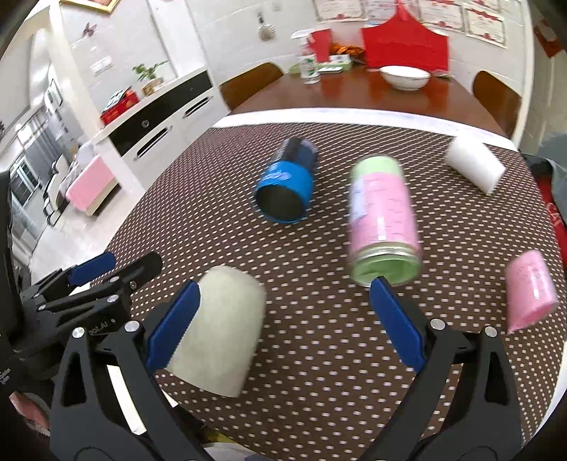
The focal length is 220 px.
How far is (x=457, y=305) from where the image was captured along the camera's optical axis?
15.8cm

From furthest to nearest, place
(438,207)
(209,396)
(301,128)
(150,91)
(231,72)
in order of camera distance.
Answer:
(231,72), (150,91), (301,128), (438,207), (209,396)

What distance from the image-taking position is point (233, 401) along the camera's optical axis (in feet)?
0.50

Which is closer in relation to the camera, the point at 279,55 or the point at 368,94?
the point at 368,94

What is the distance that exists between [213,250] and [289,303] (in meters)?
0.13

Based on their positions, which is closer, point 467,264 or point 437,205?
point 467,264

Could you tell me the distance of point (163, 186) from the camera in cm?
43.0

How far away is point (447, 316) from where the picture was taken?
0.510 ft

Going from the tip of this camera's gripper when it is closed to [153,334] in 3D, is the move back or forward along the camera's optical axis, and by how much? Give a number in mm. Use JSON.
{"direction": "back", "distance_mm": 66}

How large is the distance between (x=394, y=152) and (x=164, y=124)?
1.28m

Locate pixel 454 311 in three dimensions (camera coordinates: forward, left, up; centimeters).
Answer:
(15.5, -17.1, -9.3)

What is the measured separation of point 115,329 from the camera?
0.251ft

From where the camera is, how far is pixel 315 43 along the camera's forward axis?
2.703 ft

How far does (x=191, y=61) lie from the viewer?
1.22 meters

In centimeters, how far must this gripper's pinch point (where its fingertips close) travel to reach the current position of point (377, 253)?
7.7

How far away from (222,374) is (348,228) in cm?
20.5

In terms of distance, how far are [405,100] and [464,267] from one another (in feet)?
1.61

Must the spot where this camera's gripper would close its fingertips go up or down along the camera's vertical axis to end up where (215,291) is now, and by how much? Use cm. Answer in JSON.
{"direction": "down", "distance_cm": 2.3}

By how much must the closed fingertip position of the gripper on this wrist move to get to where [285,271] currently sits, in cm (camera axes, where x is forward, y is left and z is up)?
(10.9, 0.0, -2.1)

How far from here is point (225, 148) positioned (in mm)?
472

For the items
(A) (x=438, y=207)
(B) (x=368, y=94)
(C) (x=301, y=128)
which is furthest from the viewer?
(B) (x=368, y=94)

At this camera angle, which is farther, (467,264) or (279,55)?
(279,55)

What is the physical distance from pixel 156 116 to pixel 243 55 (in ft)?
2.25

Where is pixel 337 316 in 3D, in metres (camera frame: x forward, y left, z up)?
(0.192, -0.051, -0.094)

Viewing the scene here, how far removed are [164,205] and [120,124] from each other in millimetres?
906

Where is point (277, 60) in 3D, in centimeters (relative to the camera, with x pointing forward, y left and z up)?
(109.6, 4.4, 98.4)

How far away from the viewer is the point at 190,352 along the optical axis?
0.13 metres
